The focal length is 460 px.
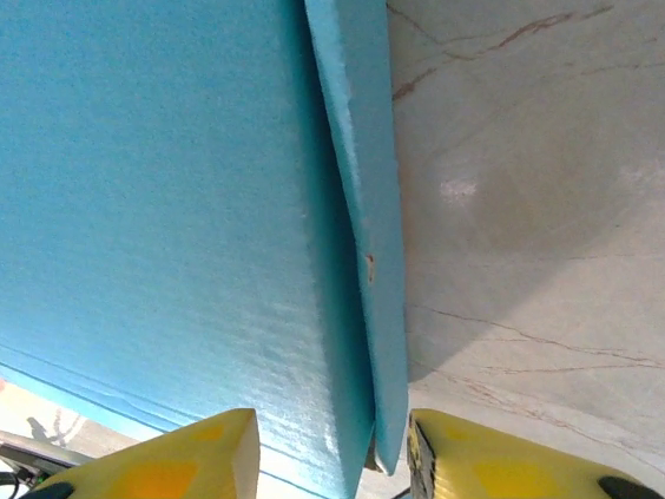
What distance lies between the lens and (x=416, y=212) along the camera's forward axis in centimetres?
10.6

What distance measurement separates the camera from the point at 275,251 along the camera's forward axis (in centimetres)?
9.3

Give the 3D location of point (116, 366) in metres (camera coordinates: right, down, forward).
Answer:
(-0.079, 0.043, 0.166)

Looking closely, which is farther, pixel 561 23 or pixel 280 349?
pixel 280 349

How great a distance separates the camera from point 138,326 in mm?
140

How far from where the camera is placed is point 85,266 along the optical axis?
0.131 meters

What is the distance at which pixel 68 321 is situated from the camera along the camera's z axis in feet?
0.519

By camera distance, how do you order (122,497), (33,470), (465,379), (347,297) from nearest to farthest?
(122,497) < (347,297) < (465,379) < (33,470)

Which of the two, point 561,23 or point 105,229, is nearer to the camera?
point 561,23

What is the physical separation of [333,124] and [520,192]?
46 millimetres

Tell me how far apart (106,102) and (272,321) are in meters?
0.059

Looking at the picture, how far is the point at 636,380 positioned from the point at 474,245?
54mm

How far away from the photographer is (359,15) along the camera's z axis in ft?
0.217

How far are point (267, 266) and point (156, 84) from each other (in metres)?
0.040

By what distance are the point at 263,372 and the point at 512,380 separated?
70 millimetres

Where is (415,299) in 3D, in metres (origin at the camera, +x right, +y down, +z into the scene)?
(0.022, 0.013, 0.123)

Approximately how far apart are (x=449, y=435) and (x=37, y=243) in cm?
12.7

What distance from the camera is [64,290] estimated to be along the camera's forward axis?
0.480 feet

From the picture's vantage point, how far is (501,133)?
8.8 centimetres

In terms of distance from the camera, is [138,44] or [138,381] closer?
[138,44]

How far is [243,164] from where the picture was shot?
83mm

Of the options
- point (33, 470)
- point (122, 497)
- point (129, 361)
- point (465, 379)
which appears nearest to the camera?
point (122, 497)

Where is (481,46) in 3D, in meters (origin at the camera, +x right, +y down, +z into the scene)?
(0.025, -0.035, 0.080)
